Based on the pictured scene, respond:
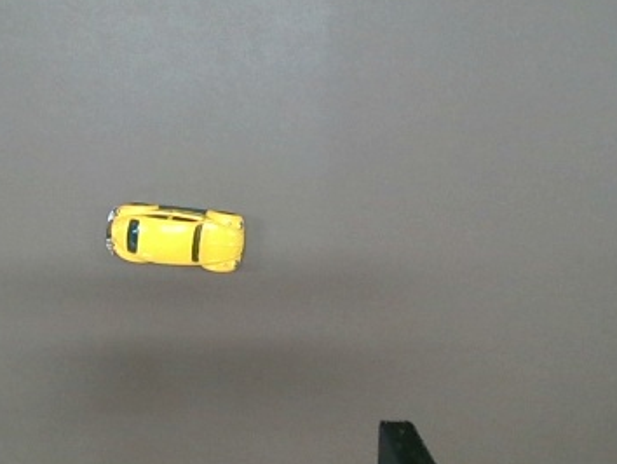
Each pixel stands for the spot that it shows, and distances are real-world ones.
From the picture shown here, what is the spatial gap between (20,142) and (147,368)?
0.21 m

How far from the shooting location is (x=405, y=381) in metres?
0.59

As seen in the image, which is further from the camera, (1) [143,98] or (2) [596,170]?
(2) [596,170]

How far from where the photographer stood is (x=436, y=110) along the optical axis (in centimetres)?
56.0

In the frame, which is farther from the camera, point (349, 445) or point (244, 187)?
point (349, 445)

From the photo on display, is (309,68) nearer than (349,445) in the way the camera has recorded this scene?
Yes

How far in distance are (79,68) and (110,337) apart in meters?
0.22

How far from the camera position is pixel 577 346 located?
1.994ft

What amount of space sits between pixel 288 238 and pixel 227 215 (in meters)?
0.06

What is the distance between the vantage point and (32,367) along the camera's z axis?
54.5 centimetres

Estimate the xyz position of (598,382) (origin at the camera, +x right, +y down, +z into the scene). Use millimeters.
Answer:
(243, 126, 615)

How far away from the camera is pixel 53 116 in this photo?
51.7 centimetres

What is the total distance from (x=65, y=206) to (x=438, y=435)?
1.204 ft

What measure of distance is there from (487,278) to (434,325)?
5.8 centimetres

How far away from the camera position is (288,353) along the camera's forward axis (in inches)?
22.60

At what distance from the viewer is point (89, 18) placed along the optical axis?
509 mm

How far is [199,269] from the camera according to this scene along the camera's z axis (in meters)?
0.55

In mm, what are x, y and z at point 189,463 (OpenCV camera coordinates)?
(-102, 195, 577)

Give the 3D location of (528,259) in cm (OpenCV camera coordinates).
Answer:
(18.1, 2.1, 59.0)

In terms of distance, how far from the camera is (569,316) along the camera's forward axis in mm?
603

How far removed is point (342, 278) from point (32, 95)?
29.3 cm
